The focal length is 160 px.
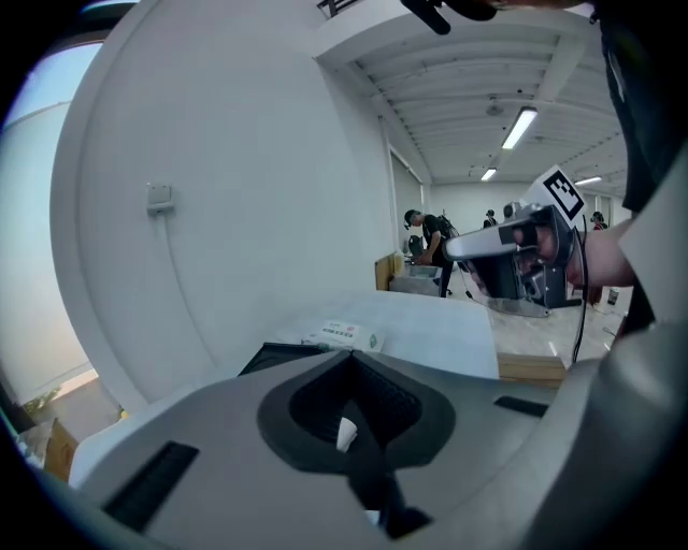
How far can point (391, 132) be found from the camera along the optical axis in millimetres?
1785

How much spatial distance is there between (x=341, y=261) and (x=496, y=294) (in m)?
0.91

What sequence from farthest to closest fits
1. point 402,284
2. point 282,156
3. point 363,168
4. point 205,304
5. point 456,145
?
point 456,145 > point 402,284 > point 363,168 > point 282,156 > point 205,304

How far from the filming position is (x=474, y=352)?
11.59 inches

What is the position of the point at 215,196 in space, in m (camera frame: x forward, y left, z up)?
(0.436, 0.446, 0.263)

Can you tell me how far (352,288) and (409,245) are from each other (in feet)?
6.83

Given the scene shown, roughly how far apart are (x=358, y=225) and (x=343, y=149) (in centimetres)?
56.5

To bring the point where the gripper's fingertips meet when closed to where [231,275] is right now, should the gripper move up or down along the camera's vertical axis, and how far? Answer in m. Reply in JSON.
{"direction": "up", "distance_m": 0.044}

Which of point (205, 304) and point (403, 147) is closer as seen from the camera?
point (205, 304)

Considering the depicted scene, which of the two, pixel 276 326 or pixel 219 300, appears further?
pixel 276 326

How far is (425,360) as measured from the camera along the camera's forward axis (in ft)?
1.03

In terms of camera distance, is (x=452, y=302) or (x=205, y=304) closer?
(x=205, y=304)

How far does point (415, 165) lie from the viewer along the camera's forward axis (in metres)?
3.02

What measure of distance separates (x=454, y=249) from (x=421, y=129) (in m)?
3.06

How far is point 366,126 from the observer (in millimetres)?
1249

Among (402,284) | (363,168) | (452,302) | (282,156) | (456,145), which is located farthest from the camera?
(456,145)

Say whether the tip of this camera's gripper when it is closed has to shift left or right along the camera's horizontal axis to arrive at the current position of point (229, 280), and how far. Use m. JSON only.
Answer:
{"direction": "left", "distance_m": 0.422}

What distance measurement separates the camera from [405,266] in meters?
1.91

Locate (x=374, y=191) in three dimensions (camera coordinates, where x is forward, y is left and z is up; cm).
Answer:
(141.0, -26.6, 75.9)

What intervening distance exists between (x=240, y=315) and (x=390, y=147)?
9.074 feet

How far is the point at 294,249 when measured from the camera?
0.74 m

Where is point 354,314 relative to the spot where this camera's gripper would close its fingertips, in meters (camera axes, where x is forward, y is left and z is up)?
(0.440, -0.020, -0.090)

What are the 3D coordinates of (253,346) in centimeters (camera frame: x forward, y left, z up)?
(57.4, 37.7, -30.0)

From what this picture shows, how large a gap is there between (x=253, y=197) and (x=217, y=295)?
1.291ft

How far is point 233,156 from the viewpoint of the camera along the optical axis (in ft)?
1.50

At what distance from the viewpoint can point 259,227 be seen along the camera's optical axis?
0.59m

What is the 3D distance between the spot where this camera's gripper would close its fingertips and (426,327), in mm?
399
